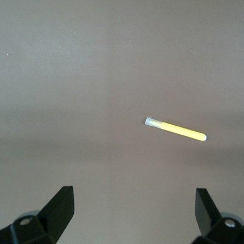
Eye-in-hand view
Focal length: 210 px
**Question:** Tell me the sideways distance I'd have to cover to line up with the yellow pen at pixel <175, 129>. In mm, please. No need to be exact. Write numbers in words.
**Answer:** Right by sixty-six millimetres.

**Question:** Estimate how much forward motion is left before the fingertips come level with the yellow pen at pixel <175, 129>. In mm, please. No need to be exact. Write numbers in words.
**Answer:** Two hundred seventy-one millimetres.

